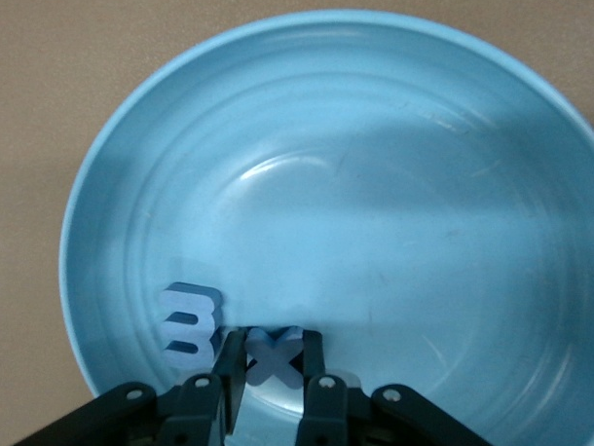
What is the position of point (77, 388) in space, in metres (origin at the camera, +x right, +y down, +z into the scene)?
(-0.110, 0.083, 0.187)

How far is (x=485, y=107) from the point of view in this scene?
117 mm

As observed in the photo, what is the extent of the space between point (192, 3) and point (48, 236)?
0.386 feet

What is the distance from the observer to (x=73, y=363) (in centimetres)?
18.4

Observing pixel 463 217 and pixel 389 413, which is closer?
pixel 389 413

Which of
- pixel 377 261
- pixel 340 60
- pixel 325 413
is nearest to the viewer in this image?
pixel 325 413

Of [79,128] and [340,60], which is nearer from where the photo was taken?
[340,60]

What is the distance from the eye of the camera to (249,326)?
0.159 metres

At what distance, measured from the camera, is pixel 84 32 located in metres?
0.145

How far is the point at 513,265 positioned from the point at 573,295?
0.066 ft

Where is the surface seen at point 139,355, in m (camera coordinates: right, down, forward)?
(-0.069, 0.058, 0.163)

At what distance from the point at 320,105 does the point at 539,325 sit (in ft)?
0.369

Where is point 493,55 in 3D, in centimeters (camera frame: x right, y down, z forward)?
(5.4, -4.6, 10.2)

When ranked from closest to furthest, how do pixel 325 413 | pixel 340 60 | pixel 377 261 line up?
pixel 325 413, pixel 340 60, pixel 377 261

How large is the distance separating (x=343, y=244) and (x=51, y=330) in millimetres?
148

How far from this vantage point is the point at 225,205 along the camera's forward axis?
14.8cm

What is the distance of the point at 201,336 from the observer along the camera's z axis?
6.14 inches

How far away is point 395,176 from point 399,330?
61mm

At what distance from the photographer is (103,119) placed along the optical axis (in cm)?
15.2

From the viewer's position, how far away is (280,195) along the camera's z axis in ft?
0.473

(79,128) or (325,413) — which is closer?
(325,413)

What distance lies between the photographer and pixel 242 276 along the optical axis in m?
0.154

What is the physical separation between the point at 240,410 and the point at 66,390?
0.305 feet
